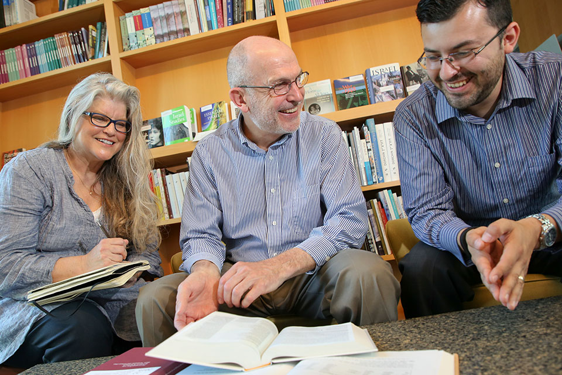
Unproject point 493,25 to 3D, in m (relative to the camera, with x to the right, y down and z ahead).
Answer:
(0.59, -0.45, 1.11)

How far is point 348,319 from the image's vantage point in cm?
111

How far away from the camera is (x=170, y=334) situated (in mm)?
1154

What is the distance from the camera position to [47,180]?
1416 millimetres

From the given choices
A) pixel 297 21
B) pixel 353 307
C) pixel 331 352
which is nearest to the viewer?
pixel 331 352

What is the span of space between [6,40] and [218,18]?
1.47 meters

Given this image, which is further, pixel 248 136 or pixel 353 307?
pixel 248 136

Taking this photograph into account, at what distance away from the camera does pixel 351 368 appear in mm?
604

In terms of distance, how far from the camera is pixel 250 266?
1.08 metres

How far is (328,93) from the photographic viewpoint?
2162 mm

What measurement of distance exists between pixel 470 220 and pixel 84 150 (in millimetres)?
1395

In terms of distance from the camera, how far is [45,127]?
271 centimetres

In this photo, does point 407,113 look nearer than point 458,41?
No

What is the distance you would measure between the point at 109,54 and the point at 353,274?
208 centimetres

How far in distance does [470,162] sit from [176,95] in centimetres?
185

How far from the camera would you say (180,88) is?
8.27 ft

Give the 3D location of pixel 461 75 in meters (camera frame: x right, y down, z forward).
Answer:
(0.52, -0.32, 1.16)

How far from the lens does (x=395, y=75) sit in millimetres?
2111

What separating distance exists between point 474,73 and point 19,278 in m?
1.49

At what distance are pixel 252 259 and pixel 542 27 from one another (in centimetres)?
187

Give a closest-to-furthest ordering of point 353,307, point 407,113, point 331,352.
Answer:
1. point 331,352
2. point 353,307
3. point 407,113

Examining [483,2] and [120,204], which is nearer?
[483,2]

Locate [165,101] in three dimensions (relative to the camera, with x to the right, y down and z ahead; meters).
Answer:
(-0.73, -0.54, 2.53)
